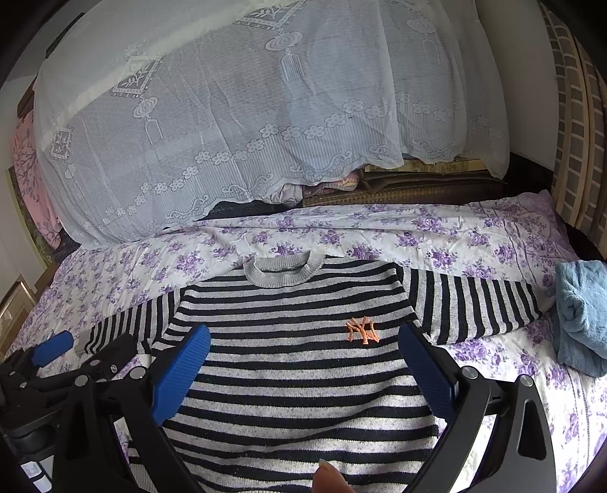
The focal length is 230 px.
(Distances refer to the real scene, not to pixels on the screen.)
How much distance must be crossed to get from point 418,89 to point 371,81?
13.3 centimetres

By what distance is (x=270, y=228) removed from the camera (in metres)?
0.550

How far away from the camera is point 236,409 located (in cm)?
23.8

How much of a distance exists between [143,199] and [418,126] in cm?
87.0

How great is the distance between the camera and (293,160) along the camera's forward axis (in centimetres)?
59.3

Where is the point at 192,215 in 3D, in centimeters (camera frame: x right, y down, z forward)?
(-36.8, -13.9, 69.3)

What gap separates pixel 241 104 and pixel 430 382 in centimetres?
67.5

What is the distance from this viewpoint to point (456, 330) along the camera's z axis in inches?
10.55

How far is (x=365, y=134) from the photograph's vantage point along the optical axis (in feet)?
1.714

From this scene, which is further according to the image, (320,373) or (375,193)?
(375,193)

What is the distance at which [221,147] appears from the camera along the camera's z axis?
23.08 inches

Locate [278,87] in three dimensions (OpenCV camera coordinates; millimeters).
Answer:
(-69, -440, 481)

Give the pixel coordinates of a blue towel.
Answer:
(580,314)

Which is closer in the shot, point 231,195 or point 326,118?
point 326,118

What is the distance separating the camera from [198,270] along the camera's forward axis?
1.625 ft

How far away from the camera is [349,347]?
0.293 metres

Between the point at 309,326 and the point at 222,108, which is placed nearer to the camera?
the point at 309,326

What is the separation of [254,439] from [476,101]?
915 mm
